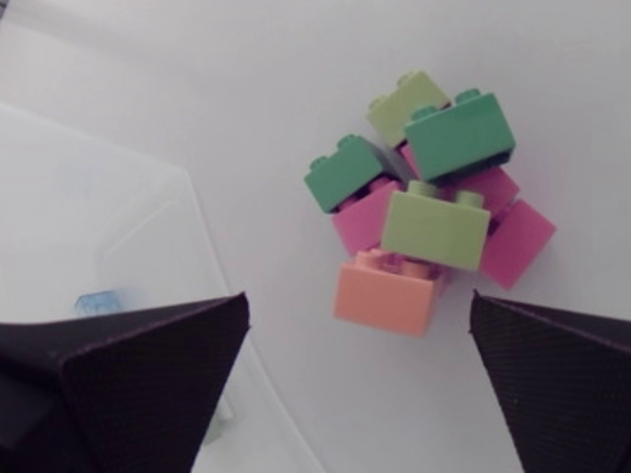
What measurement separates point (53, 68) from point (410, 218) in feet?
1.43

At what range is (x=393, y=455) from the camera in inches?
7.32

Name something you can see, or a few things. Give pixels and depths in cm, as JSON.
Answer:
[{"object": "orange brick", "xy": [392, 288], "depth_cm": 12.0}]

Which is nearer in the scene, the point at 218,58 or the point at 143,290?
the point at 218,58

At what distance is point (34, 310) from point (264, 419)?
27.5cm

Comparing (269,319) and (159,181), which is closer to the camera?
(269,319)

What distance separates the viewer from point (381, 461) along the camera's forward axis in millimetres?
189

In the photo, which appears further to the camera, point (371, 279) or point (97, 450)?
point (371, 279)

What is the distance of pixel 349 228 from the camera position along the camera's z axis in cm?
15.9

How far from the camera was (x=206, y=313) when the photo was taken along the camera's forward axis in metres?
0.09

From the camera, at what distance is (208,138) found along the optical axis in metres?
0.23

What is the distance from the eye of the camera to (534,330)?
0.225ft

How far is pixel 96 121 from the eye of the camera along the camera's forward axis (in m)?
0.28

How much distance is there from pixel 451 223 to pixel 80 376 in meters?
0.10

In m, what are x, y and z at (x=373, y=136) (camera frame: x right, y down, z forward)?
(0.028, -0.049, 0.184)

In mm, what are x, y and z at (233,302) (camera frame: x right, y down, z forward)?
(-22, 18, 103)

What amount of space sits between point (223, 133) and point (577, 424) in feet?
0.73

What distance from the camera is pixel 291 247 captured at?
20.5 cm
